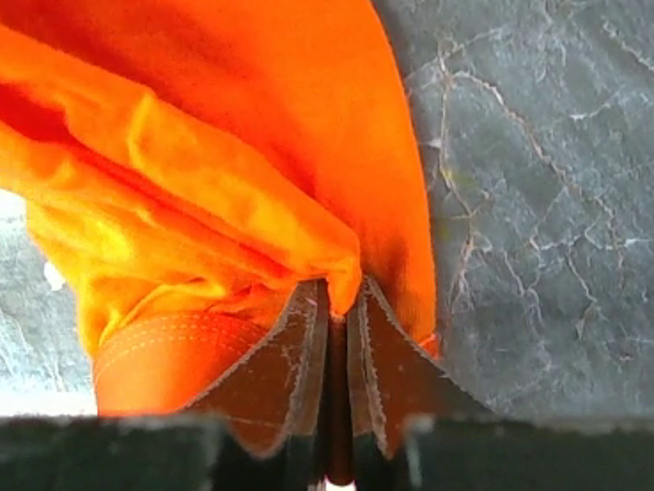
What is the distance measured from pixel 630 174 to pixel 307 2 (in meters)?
0.070

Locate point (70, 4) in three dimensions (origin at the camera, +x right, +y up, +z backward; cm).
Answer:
(-4.9, 4.6, -12.9)

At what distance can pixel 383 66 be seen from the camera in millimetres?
130

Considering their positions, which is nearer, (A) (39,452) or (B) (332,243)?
(A) (39,452)

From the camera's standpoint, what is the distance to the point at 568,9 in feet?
0.411

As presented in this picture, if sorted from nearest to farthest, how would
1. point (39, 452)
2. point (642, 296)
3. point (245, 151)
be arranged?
point (39, 452) → point (245, 151) → point (642, 296)

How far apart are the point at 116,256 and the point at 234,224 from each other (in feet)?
0.093

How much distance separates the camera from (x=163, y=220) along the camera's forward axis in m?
0.121

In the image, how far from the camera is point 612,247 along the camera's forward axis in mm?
139

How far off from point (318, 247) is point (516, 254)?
0.046 meters

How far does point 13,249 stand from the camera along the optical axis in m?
0.177

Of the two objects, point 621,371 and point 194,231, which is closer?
point 194,231

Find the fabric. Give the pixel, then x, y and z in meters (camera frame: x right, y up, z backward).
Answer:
[142,0], at (-0.034, 0.046, -0.127)

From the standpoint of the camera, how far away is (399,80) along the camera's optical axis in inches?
5.23

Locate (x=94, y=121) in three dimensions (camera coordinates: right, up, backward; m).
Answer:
(-0.037, 0.020, -0.111)

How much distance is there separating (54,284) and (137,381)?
0.053 metres

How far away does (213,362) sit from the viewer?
0.137 metres

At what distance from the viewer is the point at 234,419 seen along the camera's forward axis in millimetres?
77
